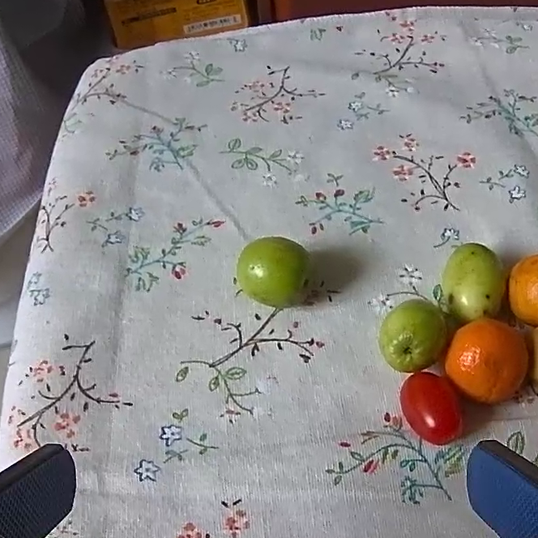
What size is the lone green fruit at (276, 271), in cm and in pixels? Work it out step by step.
Real size ≈ 3.1 cm
Endpoints: (237, 261), (310, 280)
Size in the image = √((310 - 237)² + (280 - 261)²) = 75 px
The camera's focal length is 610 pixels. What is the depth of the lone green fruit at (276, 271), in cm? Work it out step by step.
Depth = focal length · real size / size in the image = 610 · 3.1 / 75 = 25.2 cm
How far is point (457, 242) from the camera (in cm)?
27.3
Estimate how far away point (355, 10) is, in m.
0.379
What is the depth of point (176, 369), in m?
0.246
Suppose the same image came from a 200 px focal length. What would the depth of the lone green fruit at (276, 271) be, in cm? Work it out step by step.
Depth = focal length · real size / size in the image = 200 · 3.1 / 75 = 8.3 cm
